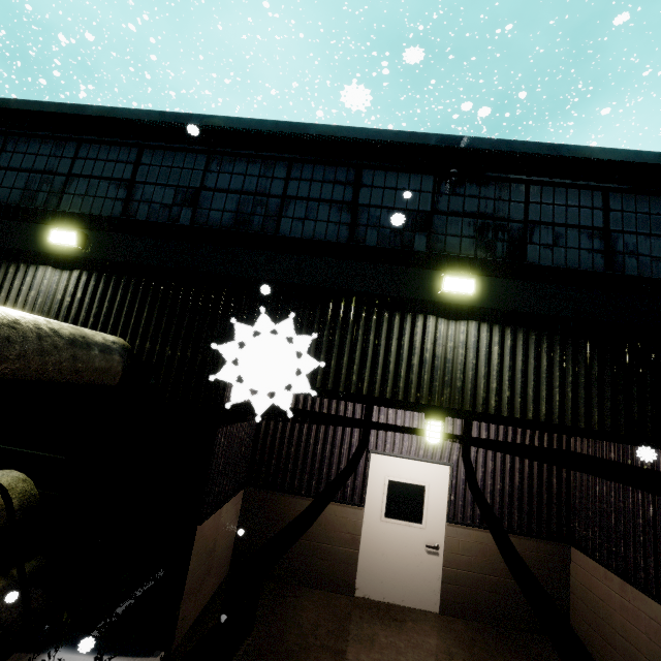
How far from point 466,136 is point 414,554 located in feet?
23.6

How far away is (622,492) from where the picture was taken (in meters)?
4.96

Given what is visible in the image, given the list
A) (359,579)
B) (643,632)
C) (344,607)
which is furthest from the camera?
(359,579)

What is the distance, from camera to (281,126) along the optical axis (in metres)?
5.46

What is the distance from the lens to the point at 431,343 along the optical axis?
187 inches

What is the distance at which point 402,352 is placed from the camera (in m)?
4.73

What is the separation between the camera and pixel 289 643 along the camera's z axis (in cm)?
459

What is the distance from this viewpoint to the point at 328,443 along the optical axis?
21.2 feet

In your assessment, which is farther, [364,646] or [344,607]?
[344,607]

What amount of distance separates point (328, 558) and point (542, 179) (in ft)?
24.3

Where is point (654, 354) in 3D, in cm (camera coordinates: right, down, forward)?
(444, 33, 454)

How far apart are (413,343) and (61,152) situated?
703 centimetres

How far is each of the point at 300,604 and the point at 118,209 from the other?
731cm

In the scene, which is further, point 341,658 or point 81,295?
point 81,295

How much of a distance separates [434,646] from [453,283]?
5.43 metres

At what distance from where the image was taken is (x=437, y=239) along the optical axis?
17.1ft

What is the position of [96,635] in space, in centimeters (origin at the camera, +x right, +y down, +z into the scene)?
(-299, 390, 423)

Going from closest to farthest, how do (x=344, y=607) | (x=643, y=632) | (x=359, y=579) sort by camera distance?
(x=643, y=632) < (x=344, y=607) < (x=359, y=579)

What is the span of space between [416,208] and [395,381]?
2.82 metres

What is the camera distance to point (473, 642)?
5184 mm

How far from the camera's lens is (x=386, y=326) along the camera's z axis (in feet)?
15.8

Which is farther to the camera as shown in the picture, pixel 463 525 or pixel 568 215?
pixel 463 525

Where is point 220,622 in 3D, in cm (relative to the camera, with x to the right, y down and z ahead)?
(-160, 423, 480)
